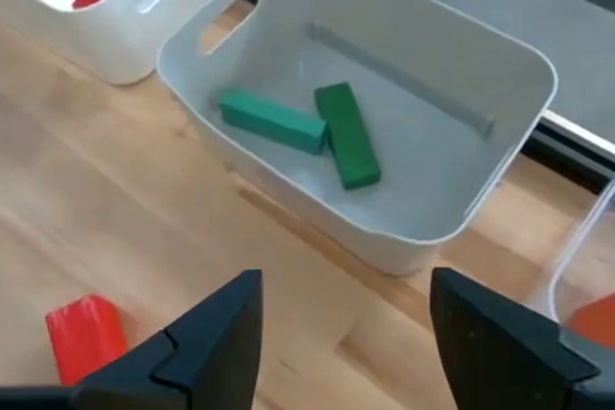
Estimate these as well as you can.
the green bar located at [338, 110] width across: 2.7 cm.
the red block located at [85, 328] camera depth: 25.5 cm.
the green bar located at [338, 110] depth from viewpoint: 32.6 cm.
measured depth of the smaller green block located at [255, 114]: 31.7 cm.
